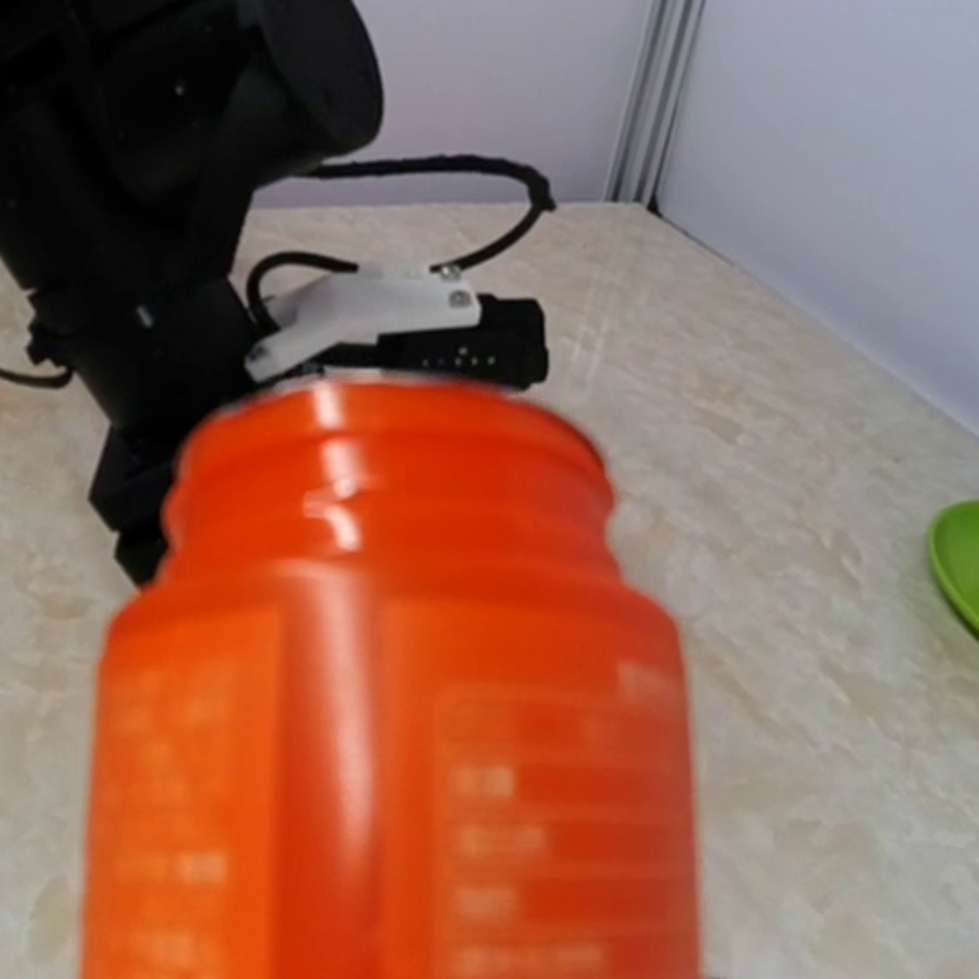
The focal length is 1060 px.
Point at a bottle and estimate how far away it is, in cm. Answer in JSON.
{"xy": [394, 770], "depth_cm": 6.4}
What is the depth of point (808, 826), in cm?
34.4
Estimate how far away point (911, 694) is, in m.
0.41
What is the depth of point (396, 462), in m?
0.08
